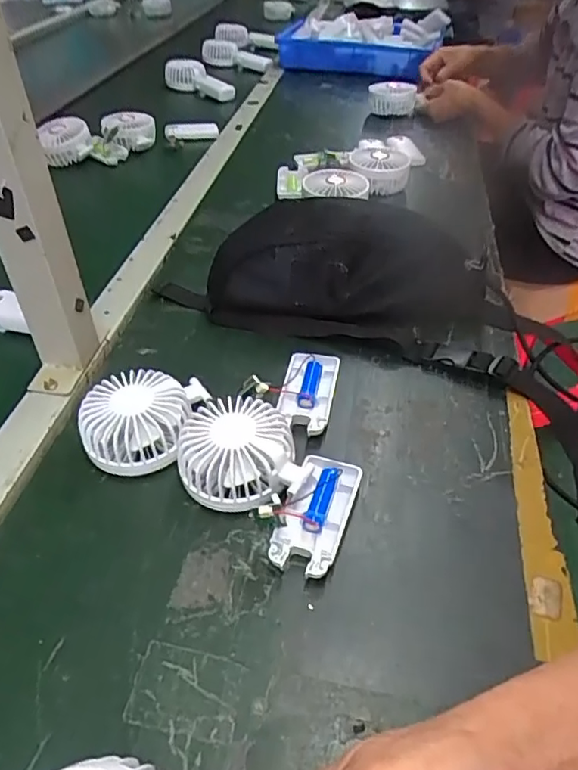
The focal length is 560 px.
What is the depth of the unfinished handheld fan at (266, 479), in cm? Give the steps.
Edge pixels: (184, 422), (343, 535)
Actual span ~ 14.4 cm
Span in pixels = sqrt((343 - 184)**2 + (535 - 422)**2) = 195 px
Depth = focal length * actual span / span in pixels = 560 * 14.4 / 195 = 41.4 cm
